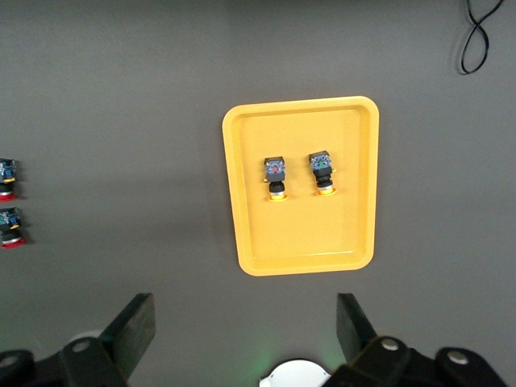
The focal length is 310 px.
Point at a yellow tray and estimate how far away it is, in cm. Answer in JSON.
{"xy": [309, 233], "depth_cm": 63.0}
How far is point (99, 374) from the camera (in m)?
0.085
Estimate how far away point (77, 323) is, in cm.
71.5
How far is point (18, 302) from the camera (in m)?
0.697
